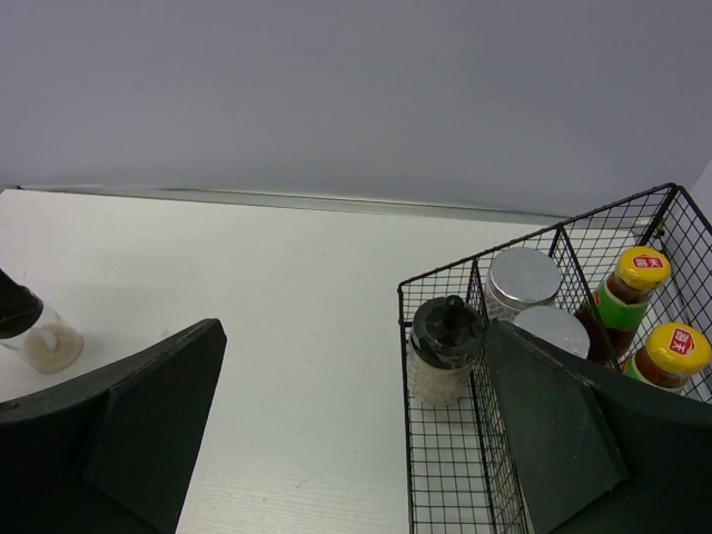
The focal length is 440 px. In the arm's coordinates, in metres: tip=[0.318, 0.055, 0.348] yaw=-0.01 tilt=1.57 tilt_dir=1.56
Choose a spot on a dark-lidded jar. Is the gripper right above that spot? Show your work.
Dark-lidded jar: at (446, 334)
Going straight down, the gripper lands at: (389, 527)
Offset right in the image ≈ 0.060 m
Offset up in the image ≈ 0.119 m
Image right, in the arm's axes = (cos(yaw), sin(yaw)) = (cos(-0.01), sin(-0.01)) = (1.000, -0.010)
Image up, in the arm's axes = (-sin(yaw), cos(yaw)) = (0.010, 1.000)
Move = offset right · image right + offset up · image up = 0.060 · (1.000, -0.010) + 0.119 · (0.010, 1.000) = (0.061, 0.118) m
Goal = tip + move = (0.318, 0.055) + (0.061, 0.118) = (0.379, 0.173) m
Length of the move = √(0.061² + 0.118²) = 0.133 m
Lined up (within 0.02 m)? 0.133 ≥ 0.02, so no
